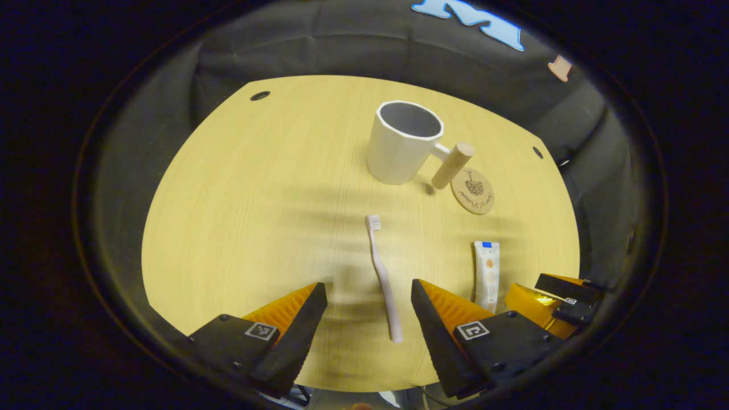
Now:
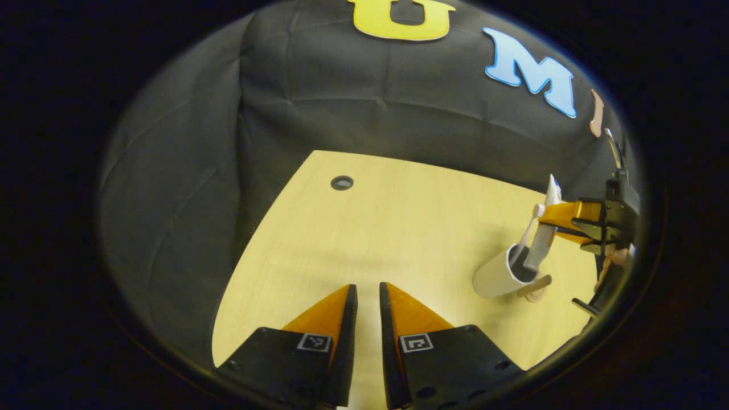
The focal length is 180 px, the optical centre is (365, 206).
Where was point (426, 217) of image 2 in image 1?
[327, 114]
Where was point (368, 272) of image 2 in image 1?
[258, 158]
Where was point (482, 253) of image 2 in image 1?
hidden
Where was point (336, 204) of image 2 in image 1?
[251, 114]
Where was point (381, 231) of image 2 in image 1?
[280, 127]
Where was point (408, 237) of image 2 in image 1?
[303, 129]
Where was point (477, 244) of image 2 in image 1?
hidden
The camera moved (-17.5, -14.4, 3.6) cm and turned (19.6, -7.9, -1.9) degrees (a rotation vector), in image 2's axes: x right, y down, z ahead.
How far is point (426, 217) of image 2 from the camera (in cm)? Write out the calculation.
Same point in image 1: (327, 114)
Lens distortion: too large to triangulate
Depth by eye ≈ 42.0 cm
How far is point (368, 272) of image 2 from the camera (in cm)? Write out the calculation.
Same point in image 1: (258, 158)
Lens distortion: too large to triangulate
Depth by eye ≈ 32.2 cm
